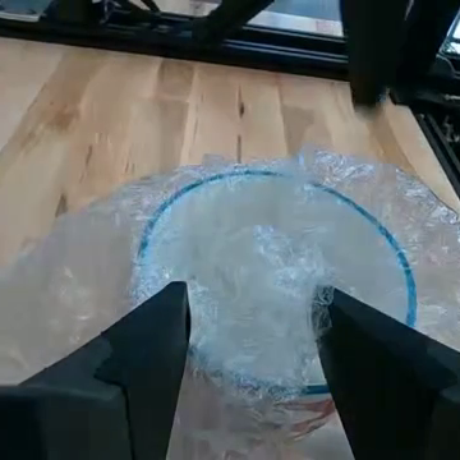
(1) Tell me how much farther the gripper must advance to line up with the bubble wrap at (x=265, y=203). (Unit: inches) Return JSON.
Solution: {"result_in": 1.6}
